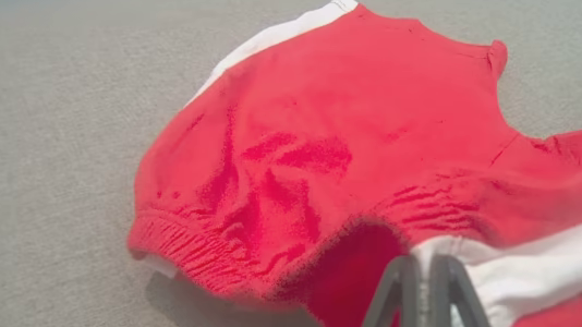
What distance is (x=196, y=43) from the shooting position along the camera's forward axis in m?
0.415

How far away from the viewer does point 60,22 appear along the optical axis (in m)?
0.446

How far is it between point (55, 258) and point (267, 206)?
0.094 metres

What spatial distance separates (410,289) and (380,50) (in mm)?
322

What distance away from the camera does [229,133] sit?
0.296 meters

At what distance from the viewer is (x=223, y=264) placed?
220 mm

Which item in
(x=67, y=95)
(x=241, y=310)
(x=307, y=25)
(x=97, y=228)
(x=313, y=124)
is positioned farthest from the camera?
(x=307, y=25)

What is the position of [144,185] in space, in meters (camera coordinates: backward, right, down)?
(-0.254, -0.061, 0.011)

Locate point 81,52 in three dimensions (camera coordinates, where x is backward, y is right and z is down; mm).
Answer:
(-404, -132, -70)

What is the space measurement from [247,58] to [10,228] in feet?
0.529

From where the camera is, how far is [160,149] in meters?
0.271

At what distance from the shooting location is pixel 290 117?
1.033 feet

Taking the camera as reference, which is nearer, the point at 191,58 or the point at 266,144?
the point at 266,144

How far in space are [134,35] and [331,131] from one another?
183mm

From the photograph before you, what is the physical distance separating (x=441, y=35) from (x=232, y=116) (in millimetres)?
208

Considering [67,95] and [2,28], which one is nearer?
[67,95]

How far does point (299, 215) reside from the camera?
0.256m

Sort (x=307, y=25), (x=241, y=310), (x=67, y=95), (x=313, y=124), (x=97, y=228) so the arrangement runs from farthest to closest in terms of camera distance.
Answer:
(x=307, y=25) > (x=67, y=95) > (x=313, y=124) > (x=97, y=228) > (x=241, y=310)

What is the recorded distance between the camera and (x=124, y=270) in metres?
0.260

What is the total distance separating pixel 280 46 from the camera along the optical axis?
384 millimetres

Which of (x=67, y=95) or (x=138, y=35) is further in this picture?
(x=138, y=35)

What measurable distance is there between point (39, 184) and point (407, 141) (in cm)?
18.9

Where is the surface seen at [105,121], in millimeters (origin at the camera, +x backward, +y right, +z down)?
(-340, -100, -22)
